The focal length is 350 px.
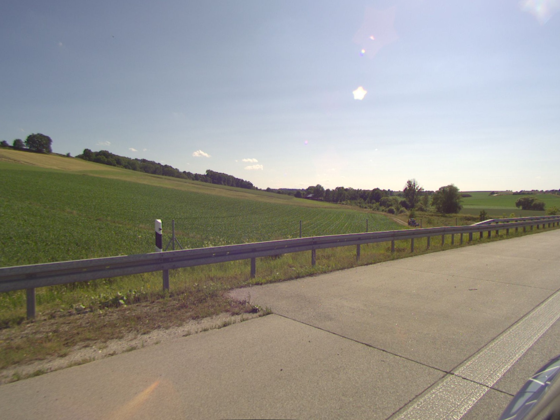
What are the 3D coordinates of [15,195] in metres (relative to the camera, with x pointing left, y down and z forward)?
(52.17, -2.71, 65.59)

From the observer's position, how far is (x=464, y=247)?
13.1m

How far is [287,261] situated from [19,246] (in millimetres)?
33518

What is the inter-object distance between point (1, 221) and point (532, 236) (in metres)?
51.7

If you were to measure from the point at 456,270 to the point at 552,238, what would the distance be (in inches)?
494

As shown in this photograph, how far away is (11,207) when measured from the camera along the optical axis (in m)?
50.3

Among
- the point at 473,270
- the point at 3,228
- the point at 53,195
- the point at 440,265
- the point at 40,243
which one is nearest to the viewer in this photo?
the point at 473,270

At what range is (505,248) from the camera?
516 inches

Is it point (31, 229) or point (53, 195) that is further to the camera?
point (53, 195)

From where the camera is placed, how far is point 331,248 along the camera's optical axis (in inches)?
434

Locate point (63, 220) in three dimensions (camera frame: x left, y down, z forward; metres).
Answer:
(30.75, 1.42, 47.81)

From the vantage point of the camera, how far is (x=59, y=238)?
3665 cm

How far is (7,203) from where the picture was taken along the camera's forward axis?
173 ft

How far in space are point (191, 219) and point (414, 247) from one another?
220 ft

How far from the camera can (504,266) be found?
899 centimetres

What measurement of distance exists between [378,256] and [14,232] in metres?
40.6

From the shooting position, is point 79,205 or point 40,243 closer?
point 40,243

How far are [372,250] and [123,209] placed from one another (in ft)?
228

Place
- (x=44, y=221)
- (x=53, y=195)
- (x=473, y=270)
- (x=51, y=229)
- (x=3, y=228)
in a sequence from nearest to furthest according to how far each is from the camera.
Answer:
(x=473, y=270), (x=3, y=228), (x=51, y=229), (x=44, y=221), (x=53, y=195)

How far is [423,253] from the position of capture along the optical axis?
11.3 m

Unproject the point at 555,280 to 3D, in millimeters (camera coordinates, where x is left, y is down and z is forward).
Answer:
(-5615, 1383, 7436)

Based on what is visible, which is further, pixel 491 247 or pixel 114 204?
pixel 114 204

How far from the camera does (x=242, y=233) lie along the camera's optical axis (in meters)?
62.2
